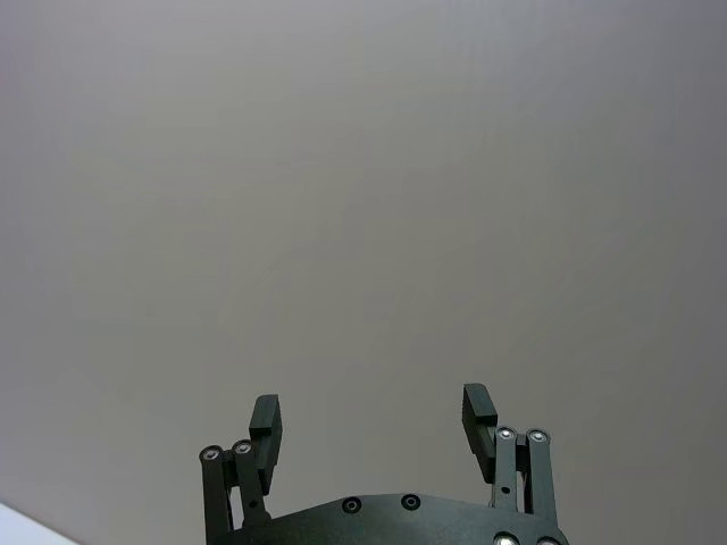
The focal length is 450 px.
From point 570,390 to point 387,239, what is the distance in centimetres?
14.5

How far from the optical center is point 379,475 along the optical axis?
30.4cm

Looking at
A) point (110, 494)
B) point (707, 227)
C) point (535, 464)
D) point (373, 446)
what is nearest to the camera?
point (535, 464)

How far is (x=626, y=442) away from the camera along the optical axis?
247 millimetres

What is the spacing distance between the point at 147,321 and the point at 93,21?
0.295 meters

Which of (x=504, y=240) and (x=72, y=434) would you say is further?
(x=72, y=434)

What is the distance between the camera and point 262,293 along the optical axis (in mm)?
344

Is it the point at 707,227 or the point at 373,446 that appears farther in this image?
the point at 373,446

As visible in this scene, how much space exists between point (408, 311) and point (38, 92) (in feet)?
1.452

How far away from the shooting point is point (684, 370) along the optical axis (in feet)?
0.777

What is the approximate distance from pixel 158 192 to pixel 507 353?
312 mm

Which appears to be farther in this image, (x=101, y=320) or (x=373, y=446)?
(x=101, y=320)

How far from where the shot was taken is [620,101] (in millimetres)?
250

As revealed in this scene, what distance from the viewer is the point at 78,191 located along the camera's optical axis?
1.387ft

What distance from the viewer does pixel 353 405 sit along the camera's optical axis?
31.2cm

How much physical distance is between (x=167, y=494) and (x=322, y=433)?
16.2 centimetres

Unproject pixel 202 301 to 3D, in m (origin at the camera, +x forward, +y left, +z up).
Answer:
(0.366, 0.129, -0.023)

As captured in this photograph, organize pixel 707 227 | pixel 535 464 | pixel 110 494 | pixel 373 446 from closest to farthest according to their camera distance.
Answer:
pixel 535 464 → pixel 707 227 → pixel 373 446 → pixel 110 494

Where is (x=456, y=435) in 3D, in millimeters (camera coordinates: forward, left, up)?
(284, -61, -103)

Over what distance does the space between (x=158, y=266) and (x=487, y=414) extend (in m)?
0.327

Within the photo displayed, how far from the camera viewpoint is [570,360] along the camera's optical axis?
0.848 ft

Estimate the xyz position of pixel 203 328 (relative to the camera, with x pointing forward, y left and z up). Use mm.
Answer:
(365, 128, -45)

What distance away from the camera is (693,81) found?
237mm
